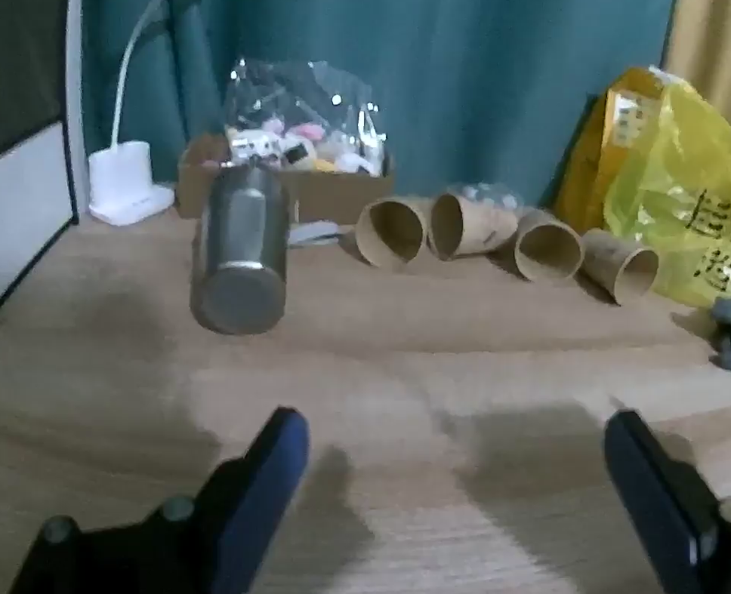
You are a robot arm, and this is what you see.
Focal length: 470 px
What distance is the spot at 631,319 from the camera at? The camera is separated from the spot at 631,319 by 42.2 centimetres.
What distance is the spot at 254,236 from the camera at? The camera is separated from the spot at 254,236 by 34.8 centimetres.
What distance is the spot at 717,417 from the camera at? The camera is separated from the spot at 717,417 by 30.3 centimetres.
